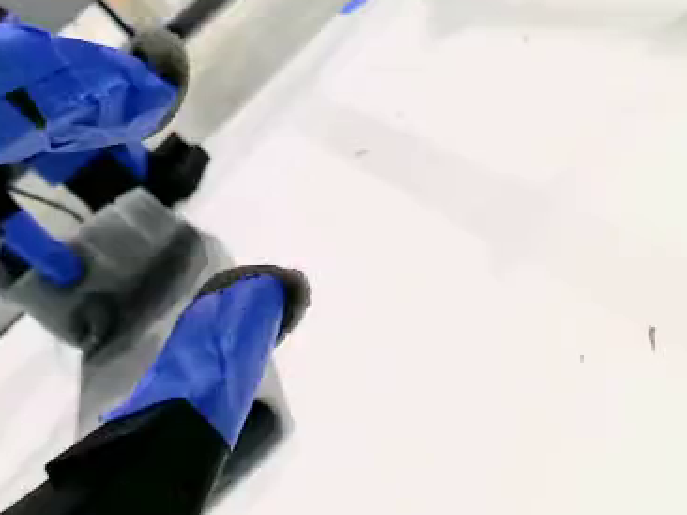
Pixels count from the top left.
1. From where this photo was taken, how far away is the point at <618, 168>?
30.2 cm
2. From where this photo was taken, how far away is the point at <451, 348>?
29.9 cm
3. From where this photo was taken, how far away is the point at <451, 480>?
26.0 cm
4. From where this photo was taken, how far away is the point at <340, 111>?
51.4 cm
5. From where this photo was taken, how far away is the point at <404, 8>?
56.2 cm
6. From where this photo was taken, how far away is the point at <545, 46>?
39.9 cm
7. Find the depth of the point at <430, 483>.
26.5 cm
